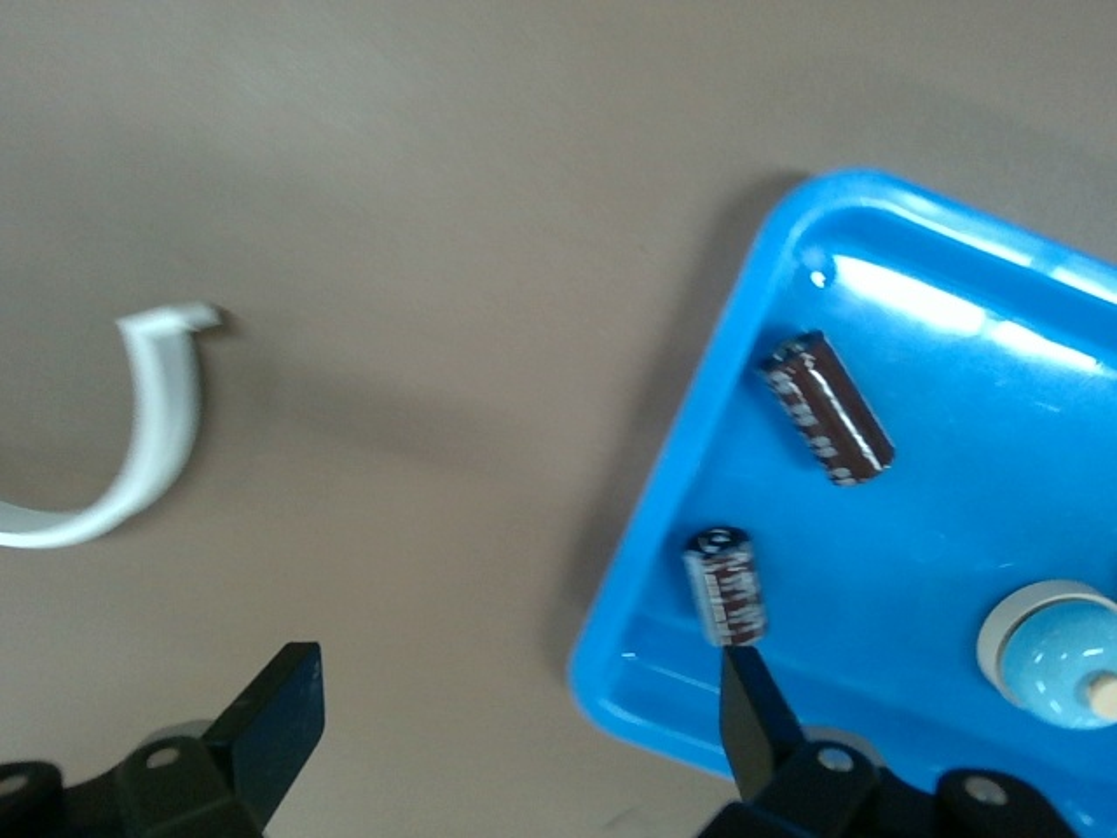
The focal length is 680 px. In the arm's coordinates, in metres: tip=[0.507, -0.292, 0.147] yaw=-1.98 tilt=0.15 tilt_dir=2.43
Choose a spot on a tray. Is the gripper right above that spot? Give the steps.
Tray: at (971, 327)
Where the gripper would land: (556, 484)
Offset right in the image ≈ 0.177 m
Offset up in the image ≈ 0.069 m
Image right, in the arm's axes = (cos(yaw), sin(yaw)) = (cos(-1.98), sin(-1.98)) = (-0.398, -0.917)
Image up, in the arm's axes = (-sin(yaw), cos(yaw)) = (0.917, -0.398)
Move = offset right · image right + offset up · image up = 0.177 · (-0.398, -0.917) + 0.069 · (0.917, -0.398) = (-0.007, -0.190) m
Goal = tip + move = (0.507, -0.292) + (-0.007, -0.190) = (0.500, -0.482) m
Distance to move = √((-0.007)² + (-0.190)²) = 0.190 m
Lined up (within 0.02 m)? 0.190 ≥ 0.02, so no
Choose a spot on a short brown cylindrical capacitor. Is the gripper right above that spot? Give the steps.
Short brown cylindrical capacitor: at (808, 379)
Where the gripper would land: (556, 484)
Offset right in the image ≈ 0.102 m
Offset up in the image ≈ 0.052 m
Image right, in the arm's axes = (cos(yaw), sin(yaw)) = (cos(-1.98), sin(-1.98)) = (-0.398, -0.917)
Image up, in the arm's axes = (-sin(yaw), cos(yaw)) = (0.917, -0.398)
Move = offset right · image right + offset up · image up = 0.102 · (-0.398, -0.917) + 0.052 · (0.917, -0.398) = (0.007, -0.114) m
Goal = tip + move = (0.507, -0.292) + (0.007, -0.114) = (0.514, -0.406) m
Distance to move = √(0.007² + (-0.114)²) = 0.114 m
Lined up (within 0.02 m)? 0.114 ≥ 0.02, so no
